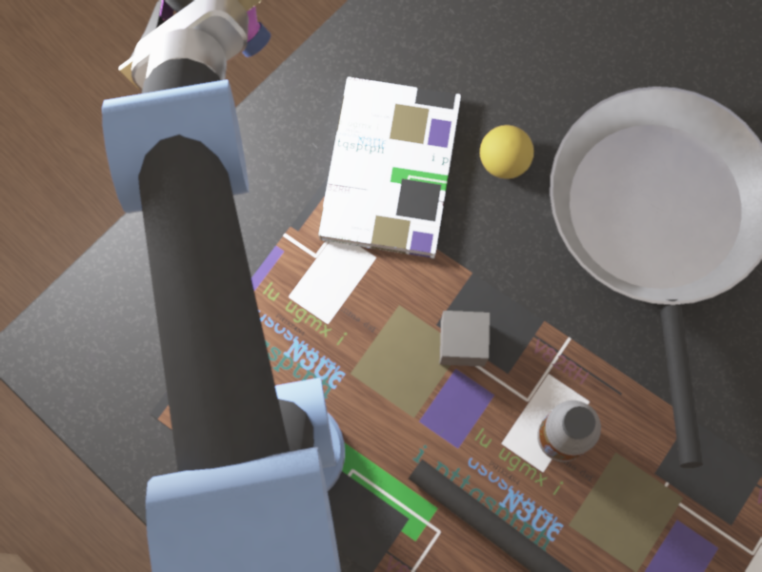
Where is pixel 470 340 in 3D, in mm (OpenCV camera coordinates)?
(90, 55, 1195)

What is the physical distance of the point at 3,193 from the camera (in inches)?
84.47

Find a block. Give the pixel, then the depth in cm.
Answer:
(464, 338), 119.6 cm

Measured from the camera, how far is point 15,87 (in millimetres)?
2197

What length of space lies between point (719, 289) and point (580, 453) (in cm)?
23.4

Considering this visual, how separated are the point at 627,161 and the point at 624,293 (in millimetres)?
164

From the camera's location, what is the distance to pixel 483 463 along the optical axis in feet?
3.975

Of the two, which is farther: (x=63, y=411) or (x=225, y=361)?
(x=63, y=411)

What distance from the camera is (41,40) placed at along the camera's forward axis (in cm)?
222.0

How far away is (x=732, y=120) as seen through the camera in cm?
126.2

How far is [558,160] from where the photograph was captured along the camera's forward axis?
1.250m

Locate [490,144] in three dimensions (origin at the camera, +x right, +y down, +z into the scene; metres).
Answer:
(0.115, -0.149, 1.247)

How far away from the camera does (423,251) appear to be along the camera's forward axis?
124.7cm

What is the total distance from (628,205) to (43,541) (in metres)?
1.217

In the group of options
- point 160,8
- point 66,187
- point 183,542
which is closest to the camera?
point 183,542

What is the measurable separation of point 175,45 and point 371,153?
437 mm

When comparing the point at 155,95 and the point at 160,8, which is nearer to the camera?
the point at 155,95

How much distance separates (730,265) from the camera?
124.7 cm

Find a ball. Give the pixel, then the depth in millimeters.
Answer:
[507, 152], 1238 millimeters
